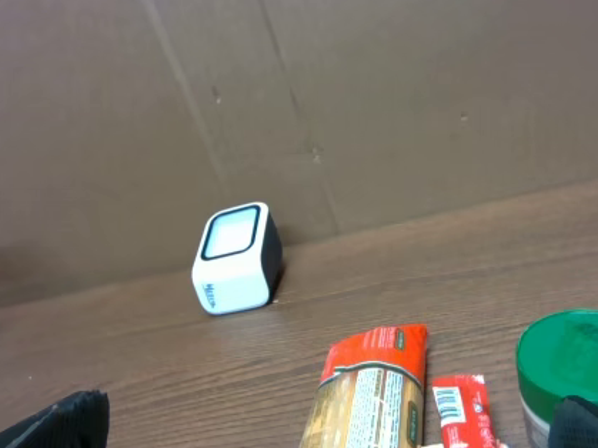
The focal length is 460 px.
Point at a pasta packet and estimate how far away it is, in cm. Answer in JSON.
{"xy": [364, 420], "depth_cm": 28.6}
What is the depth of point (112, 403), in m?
0.462
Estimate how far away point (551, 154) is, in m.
0.566
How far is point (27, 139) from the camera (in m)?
0.696
